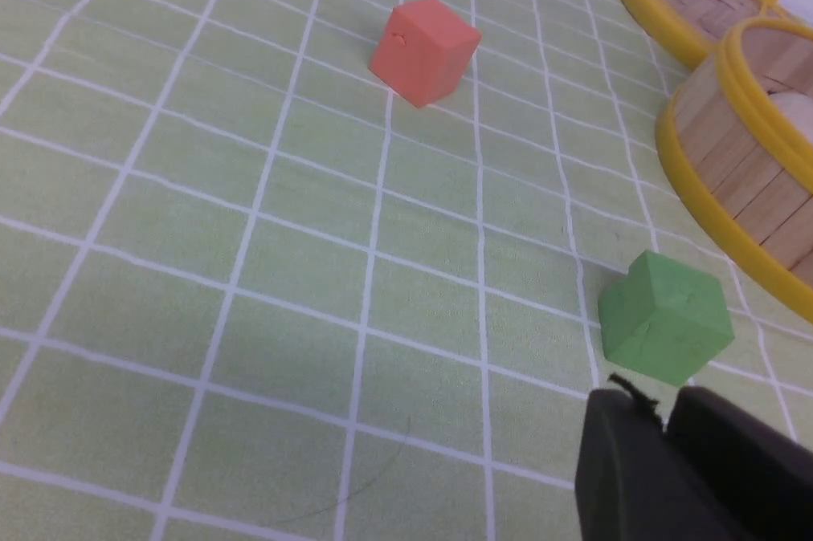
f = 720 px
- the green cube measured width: 2.1 inches
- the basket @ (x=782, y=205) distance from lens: 14.2 inches
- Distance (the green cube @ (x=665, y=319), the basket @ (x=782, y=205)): 5.2 inches
